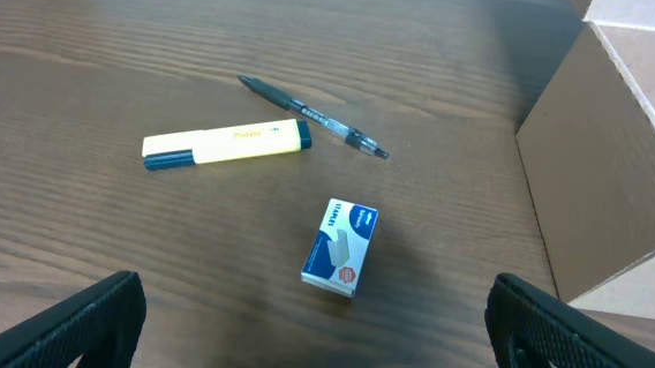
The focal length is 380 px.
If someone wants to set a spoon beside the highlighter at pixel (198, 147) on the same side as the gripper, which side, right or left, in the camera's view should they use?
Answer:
Right
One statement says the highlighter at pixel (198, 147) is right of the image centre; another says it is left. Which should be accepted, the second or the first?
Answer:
The second
